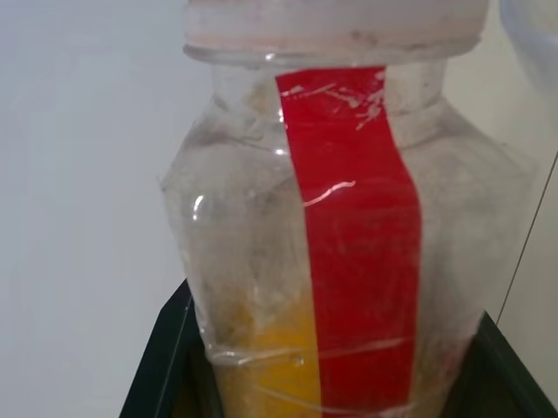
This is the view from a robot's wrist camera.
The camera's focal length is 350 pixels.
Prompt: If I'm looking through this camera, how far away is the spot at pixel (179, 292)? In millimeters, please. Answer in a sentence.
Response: From the viewpoint of this photo, the spot at pixel (179, 292) is 74 millimeters away.

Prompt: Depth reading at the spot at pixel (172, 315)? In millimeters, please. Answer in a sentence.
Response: Seen from the camera, the spot at pixel (172, 315) lies at a depth of 69 millimeters.

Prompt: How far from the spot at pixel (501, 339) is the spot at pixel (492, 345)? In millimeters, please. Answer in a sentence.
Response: The vector from the spot at pixel (492, 345) to the spot at pixel (501, 339) has a length of 3 millimeters.

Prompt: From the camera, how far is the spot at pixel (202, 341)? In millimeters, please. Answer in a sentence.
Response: The camera sees the spot at pixel (202, 341) at a depth of 65 millimeters.

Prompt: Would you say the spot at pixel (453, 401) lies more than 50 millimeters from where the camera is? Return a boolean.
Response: True

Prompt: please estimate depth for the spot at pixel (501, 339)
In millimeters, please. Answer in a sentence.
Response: In this image, the depth of the spot at pixel (501, 339) is roughly 67 millimeters.

